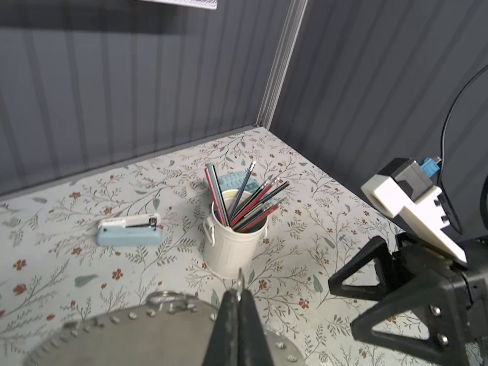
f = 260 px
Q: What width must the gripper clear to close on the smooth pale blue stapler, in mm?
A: About 50 millimetres
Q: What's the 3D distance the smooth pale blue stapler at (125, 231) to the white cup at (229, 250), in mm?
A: About 186 millimetres
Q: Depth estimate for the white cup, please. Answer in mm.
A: About 404 millimetres
